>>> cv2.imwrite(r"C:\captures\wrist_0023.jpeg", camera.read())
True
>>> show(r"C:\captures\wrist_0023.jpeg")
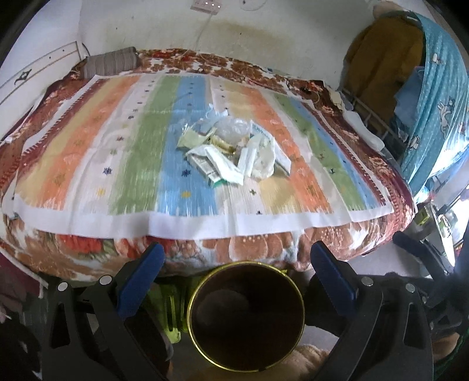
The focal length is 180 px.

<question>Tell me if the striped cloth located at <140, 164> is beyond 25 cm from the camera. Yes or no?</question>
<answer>Yes</answer>
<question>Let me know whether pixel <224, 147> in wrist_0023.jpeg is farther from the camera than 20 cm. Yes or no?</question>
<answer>Yes</answer>
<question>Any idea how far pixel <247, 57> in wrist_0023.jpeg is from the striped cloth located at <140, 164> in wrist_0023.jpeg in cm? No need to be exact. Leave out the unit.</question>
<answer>113</answer>
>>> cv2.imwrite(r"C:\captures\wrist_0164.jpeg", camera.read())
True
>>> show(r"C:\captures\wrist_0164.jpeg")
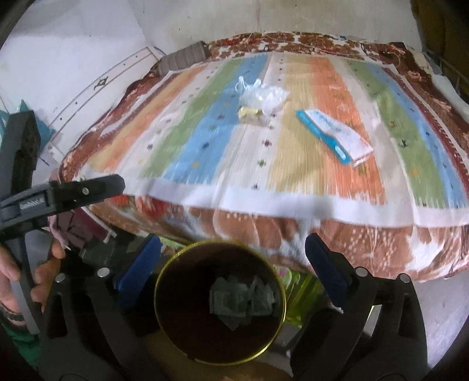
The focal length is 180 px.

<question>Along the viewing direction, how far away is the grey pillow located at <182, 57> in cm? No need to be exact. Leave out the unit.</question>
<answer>97</answer>
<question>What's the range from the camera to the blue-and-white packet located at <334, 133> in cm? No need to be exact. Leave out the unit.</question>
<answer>32</answer>
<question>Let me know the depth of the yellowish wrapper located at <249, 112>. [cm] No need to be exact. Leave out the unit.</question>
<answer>40</answer>
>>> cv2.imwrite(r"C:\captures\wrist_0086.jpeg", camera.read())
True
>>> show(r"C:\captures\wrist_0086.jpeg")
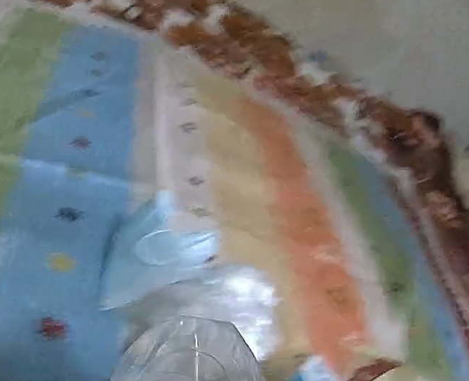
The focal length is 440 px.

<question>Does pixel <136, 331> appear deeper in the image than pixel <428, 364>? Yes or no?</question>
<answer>No</answer>
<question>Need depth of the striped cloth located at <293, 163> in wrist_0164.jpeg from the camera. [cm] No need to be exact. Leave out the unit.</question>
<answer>31</answer>
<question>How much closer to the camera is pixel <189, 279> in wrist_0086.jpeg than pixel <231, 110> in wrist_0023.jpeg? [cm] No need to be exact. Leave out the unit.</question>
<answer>32</answer>
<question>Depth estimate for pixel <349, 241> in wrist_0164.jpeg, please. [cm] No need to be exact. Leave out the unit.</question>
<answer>23</answer>
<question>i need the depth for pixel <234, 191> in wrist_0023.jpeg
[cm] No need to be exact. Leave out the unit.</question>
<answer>39</answer>
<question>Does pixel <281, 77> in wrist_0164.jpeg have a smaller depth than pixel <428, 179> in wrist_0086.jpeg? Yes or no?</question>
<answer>Yes</answer>
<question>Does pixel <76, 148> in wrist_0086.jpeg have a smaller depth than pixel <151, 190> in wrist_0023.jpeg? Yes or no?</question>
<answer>No</answer>
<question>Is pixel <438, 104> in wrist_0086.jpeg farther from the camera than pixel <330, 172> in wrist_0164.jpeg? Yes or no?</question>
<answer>Yes</answer>
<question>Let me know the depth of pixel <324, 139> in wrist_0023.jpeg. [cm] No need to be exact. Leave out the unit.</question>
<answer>71</answer>
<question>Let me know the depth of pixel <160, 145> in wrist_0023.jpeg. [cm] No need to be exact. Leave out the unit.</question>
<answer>42</answer>
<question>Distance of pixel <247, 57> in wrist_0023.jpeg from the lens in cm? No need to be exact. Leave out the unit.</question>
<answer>100</answer>
